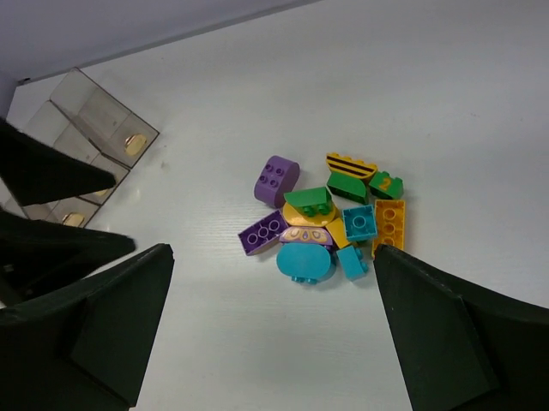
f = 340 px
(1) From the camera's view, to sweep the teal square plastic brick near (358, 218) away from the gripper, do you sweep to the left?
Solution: no
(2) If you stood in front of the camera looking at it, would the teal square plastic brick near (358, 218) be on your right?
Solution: no
